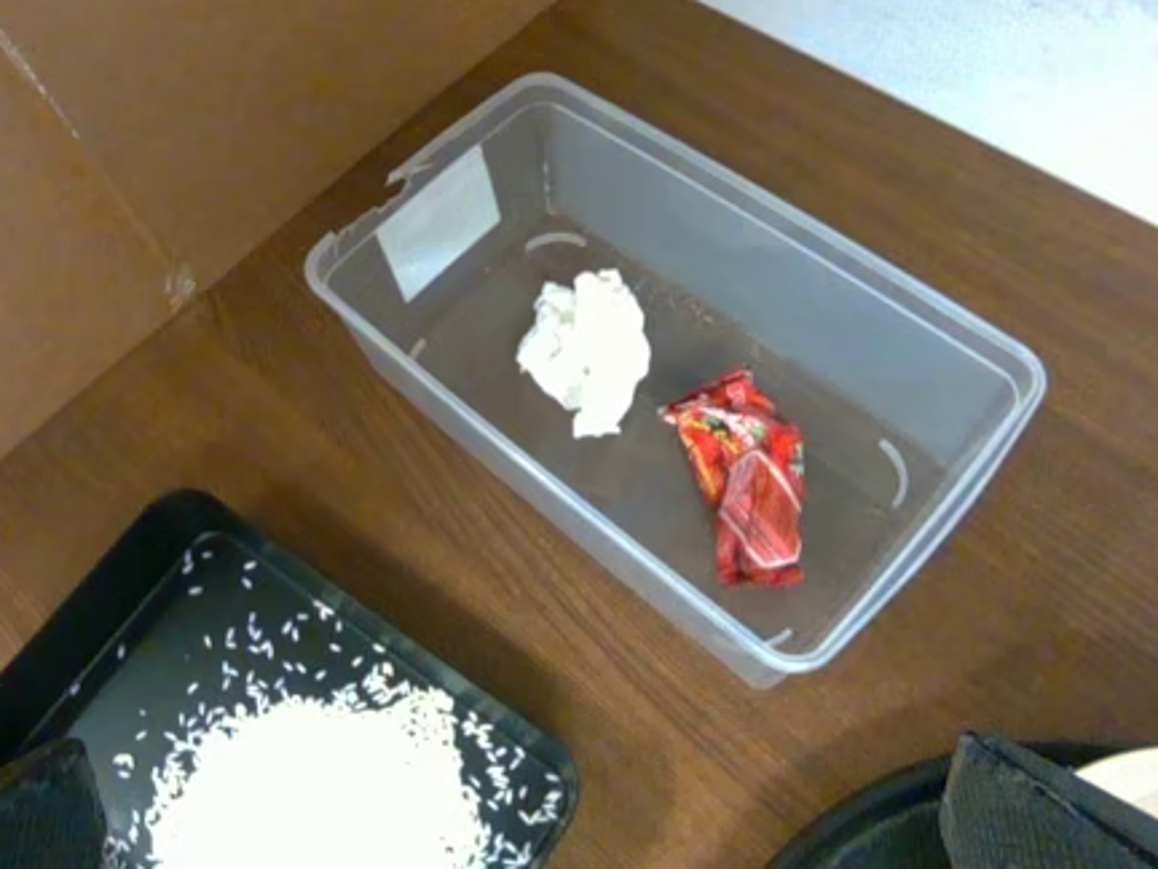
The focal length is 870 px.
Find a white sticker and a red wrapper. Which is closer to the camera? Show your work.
White sticker: pixel (448, 215), depth ≈ 50.0 cm
Red wrapper: pixel (738, 441), depth ≈ 45.0 cm
Depths: 45.0 < 50.0
Answer: red wrapper
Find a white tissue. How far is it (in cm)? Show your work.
Position in the image: (585, 352)
Opposite edges: (522, 368), (645, 343)
Size in the image = √((645 - 522)² + (368 - 343)²) = 126 px
True size ≈ 7.3 cm
Distance from the camera = focal length · true size / size in the image = 870 · 7.3 / 126 = 50.4 cm
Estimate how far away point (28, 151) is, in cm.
42.7
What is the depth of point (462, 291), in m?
0.542
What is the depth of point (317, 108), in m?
0.548
